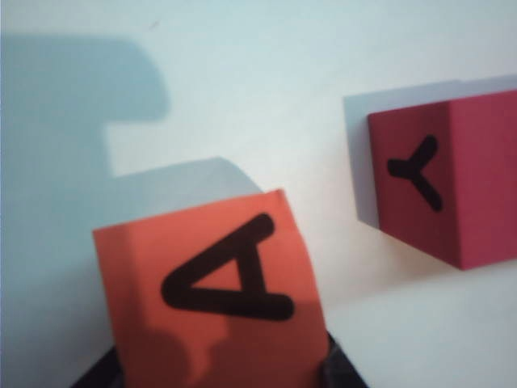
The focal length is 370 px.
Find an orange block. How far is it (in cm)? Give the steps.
Position in the image: (212, 298)
Edge pixels: (112, 325), (315, 284)
Size in the image = √((315 - 112)² + (325 - 284)²) = 207 px
Physical size ≈ 4.8 cm
Depth = focal length × physical size / size in the image = 370 × 4.8 / 207 = 8.6 cm
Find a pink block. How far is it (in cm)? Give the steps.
Position in the image: (448, 182)
Edge pixels: (441, 102), (459, 268)
Size in the image = √((459 - 441)² + (268 - 102)²) = 167 px
Physical size ≈ 4.9 cm
Depth = focal length × physical size / size in the image = 370 × 4.9 / 167 = 10.9 cm
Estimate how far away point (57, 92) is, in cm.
13.0
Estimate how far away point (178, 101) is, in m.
0.136
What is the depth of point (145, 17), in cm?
13.1
